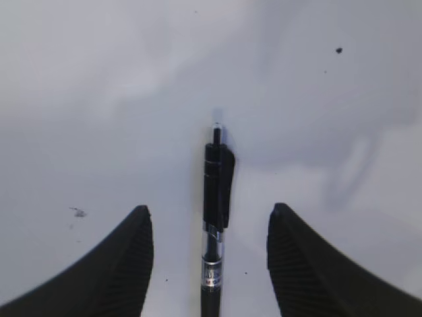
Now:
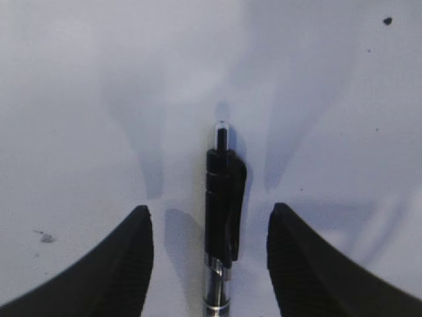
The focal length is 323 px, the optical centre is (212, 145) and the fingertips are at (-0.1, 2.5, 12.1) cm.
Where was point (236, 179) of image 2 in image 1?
[227, 165]
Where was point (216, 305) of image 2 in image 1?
[212, 261]
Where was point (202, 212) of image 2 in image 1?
[201, 190]
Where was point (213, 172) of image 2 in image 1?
[209, 160]
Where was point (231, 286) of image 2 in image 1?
[224, 246]
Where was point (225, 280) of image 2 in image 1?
[218, 241]
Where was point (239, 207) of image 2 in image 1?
[229, 186]
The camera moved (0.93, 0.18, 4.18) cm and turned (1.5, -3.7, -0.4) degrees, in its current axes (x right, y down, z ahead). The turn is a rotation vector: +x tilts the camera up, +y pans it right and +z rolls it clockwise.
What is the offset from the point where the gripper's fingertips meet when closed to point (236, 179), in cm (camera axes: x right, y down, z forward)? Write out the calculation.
Same point in image 1: (227, 165)
Lens distortion: small
With the camera's turn undone = (227, 165) rotated by (-1.5, 3.7, 0.4) degrees = (248, 174)
Disparity in x = 248 − 236 = 12 px
Pixels from centre = 248 − 212 = 36 px
Depth = (focal length × move right − pixels from centre × move ahead) ÷ disparity = (323 × 0.93 − 36 × 4.18) ÷ 12 = (300.39 − 150.48) ÷ 12 = 149.91 ÷ 12 = 12.5 cm
Right of the camera = (x − centre x) × depth ÷ focal length = (236 − 212) × 12.5 ÷ 323 = 0.9 cm
Down from the camera = (y − centre y) × depth ÷ focal length = (179 − 145) × 12.5 ÷ 323 = 1.3 cm
Offset = (right, down, depth) − fingertips = (0.9, 1.3, 12.5) − (-0.1, 2.5, 12.1) = (1.0, -1.2, 0.4) cm
Between the fingers? maybe
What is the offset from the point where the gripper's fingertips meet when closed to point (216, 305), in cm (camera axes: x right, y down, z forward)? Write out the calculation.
Same point in image 1: (212, 261)
Lens distortion: small
With the camera's turn undone = (212, 261) rotated by (-1.5, 3.7, 0.4) degrees = (232, 271)
Disparity in y = 271 − 305 = -34 px
Pixels from centre = 271 − 145 = 126 px
Depth = (focal length × move down − pixels from centre × move ahead) ÷ disparity = (323 × 0.18 − 126 × 4.18) ÷ (-34) = (58.14 − 526.68) ÷ (-34) = -468.54 ÷ (-34) = 13.8 cm
Right of the camera = (x − centre x) × depth ÷ focal length = (216 − 212) × 13.8 ÷ 323 = 0.2 cm
Down from the camera = (y − centre y) × depth ÷ focal length = (305 − 145) × 13.8 ÷ 323 = 6.8 cm
Offset = (right, down, depth) − fingertips = (0.2, 6.8, 13.8) − (-0.1, 2.5, 12.1) = (0.3, 4.3, 1.7) cm
Between the fingers? no
